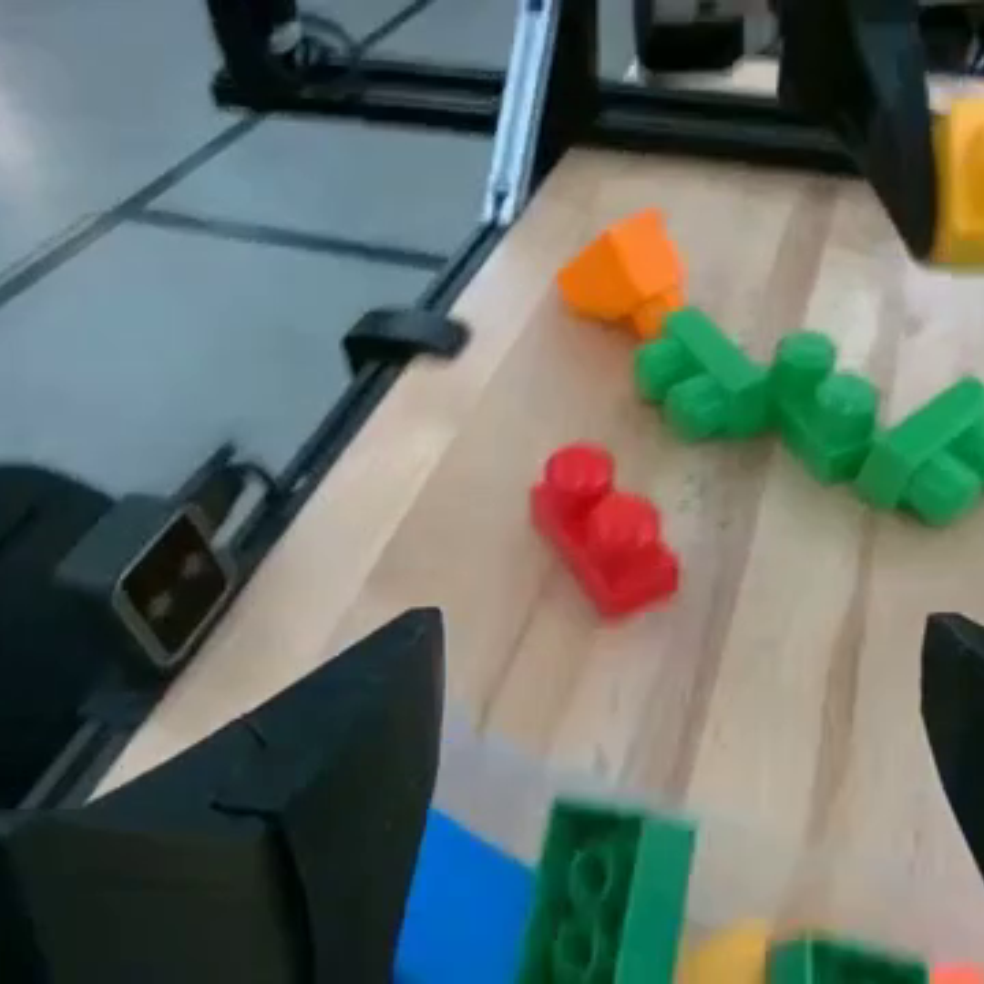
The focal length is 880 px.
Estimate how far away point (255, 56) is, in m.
0.617
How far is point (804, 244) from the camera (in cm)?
50.5
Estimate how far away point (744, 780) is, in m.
0.281
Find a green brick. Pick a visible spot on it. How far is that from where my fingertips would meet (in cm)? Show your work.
Where the fingertips would meet: at (690, 647), depth ≈ 10.9 cm
Green brick: at (616, 851), depth ≈ 20.1 cm
Forward = object depth - fingertip depth = 20.1 - 10.9 = 9.2 cm
Right of the fingertips ≈ -0.8 cm
Down from the fingertips ≈ 6.2 cm
Total distance = √(forward² + right² + down²) = √(9.2² + (-0.8)² + 6.2²) = 11.1 cm
